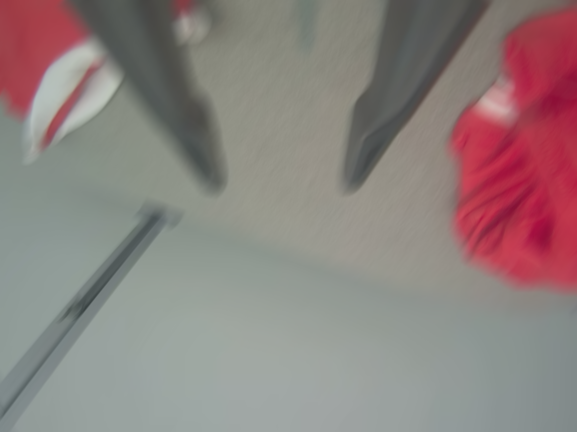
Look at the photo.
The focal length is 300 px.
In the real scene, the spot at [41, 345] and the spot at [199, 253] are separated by 33.2 centimeters, point to point.
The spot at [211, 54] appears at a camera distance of 20.3 centimeters.
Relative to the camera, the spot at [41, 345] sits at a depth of 51.1 centimeters.
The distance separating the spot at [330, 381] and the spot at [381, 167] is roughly 41.4 centimeters.
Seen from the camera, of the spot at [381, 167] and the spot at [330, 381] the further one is the spot at [330, 381].
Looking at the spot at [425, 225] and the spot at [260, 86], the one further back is the spot at [425, 225].
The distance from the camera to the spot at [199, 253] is 64.9 centimeters.
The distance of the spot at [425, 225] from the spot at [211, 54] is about 21.9 centimeters.
